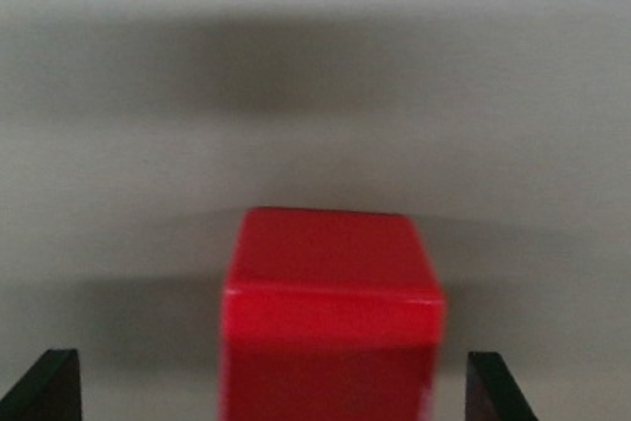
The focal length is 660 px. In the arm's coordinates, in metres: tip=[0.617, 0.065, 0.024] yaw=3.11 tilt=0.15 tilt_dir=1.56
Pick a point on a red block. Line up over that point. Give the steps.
Red block: at (332, 310)
Spot straight below the gripper: (275, 366)
Offset right in the picture ≈ 0.014 m
Offset up in the picture ≈ 0.021 m
Picture right, in the arm's axes = (cos(yaw), sin(yaw)) = (cos(3.11), sin(3.11)) = (-1.000, 0.032)
Picture up, in the arm's axes = (-sin(yaw), cos(yaw)) = (-0.032, -1.000)
Move = offset right · picture right + offset up · picture up = 0.014 · (-1.000, 0.032) + 0.021 · (-0.032, -1.000) = (-0.015, -0.021) m
New position = tip + move = (0.617, 0.065) + (-0.015, -0.021) = (0.602, 0.044) m
Distance to move = √((-0.015)² + (-0.021)²) = 0.026 m
Lined up before the move (within 0.02 m)? 0.026 ≥ 0.02, so no
